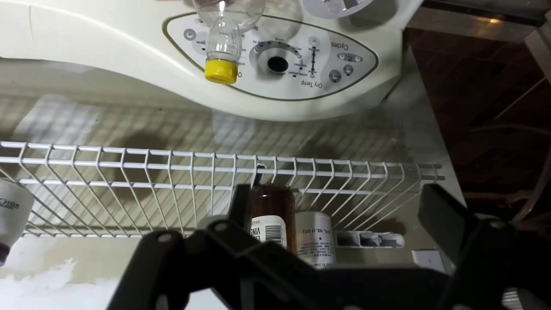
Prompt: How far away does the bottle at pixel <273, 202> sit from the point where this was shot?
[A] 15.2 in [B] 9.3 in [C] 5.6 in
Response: A

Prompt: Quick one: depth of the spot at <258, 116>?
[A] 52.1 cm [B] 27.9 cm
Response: A

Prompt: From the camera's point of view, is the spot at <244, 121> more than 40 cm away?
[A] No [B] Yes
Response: B

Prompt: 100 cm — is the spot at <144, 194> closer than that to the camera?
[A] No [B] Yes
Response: B

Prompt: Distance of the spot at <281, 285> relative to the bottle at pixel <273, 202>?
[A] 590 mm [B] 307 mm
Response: B

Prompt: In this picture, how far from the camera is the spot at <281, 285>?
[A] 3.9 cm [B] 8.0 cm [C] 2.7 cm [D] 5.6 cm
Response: B

